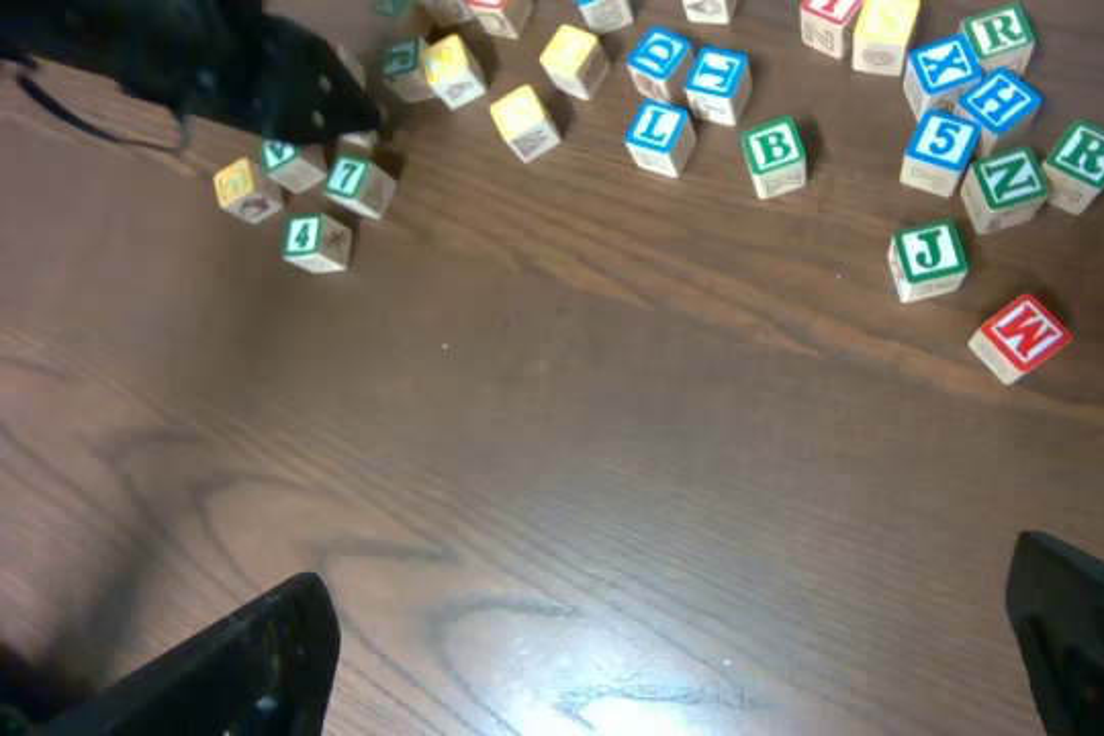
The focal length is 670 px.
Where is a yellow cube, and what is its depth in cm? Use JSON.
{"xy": [520, 115], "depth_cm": 42.2}
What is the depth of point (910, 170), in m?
0.363
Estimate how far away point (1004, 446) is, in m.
0.336
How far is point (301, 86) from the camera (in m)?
0.375
